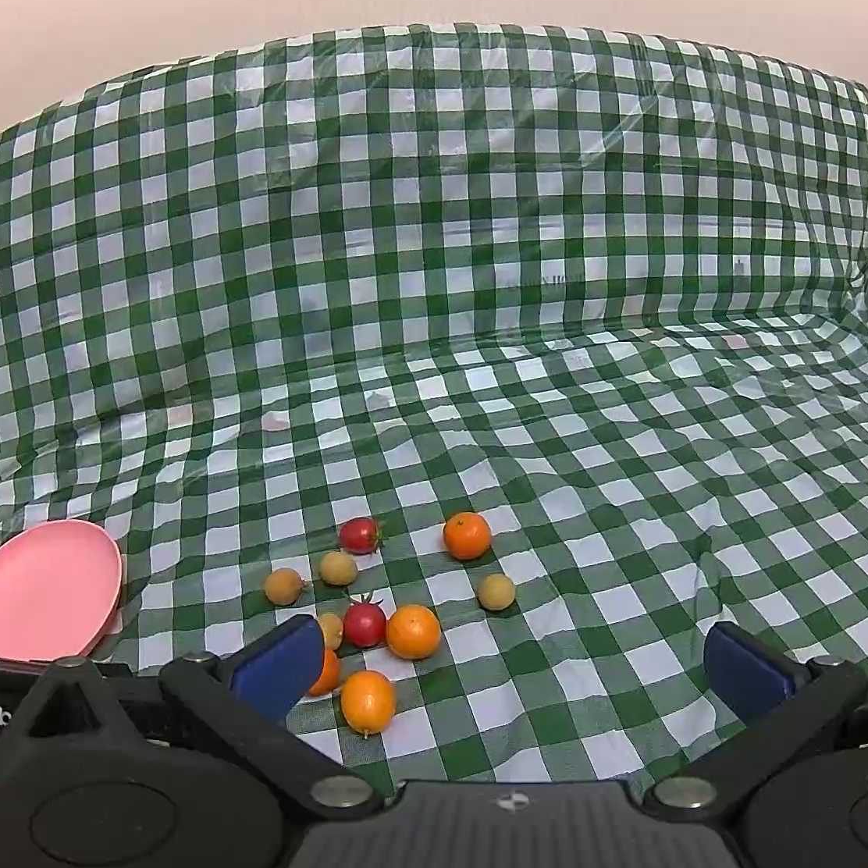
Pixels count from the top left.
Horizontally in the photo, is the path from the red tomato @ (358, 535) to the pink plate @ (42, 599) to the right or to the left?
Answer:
left
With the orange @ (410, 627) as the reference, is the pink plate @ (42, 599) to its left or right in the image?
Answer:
left
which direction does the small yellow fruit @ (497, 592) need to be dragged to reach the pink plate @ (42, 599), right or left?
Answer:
left
